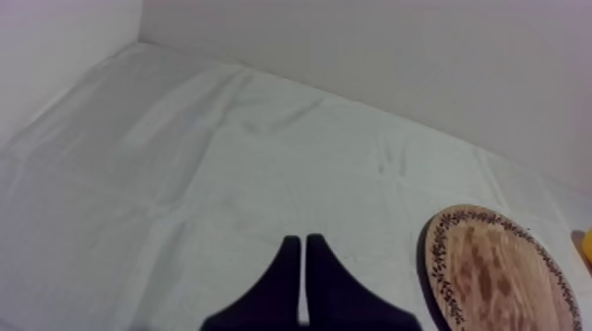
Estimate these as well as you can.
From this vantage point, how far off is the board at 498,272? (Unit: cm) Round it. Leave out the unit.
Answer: 36
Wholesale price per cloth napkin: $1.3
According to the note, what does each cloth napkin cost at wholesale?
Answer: Each cloth napkin costs $1.3 at wholesale.
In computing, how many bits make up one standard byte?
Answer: One standard byte is made up of eight bits.
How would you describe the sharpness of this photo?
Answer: Soft and slightly blurry
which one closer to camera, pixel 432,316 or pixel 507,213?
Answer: pixel 432,316
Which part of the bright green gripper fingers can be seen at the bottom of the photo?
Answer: The gripper fingers are dark, nearly black, rather than bright green, and their tips are visible.
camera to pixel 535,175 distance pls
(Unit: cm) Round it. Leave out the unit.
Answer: 64
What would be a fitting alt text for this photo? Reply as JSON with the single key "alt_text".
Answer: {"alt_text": "A round, wood-coloured board with a decorated rim on a creased pale cloth, with dark gripper fingers at the bottom"}
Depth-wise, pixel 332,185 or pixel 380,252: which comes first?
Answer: pixel 380,252
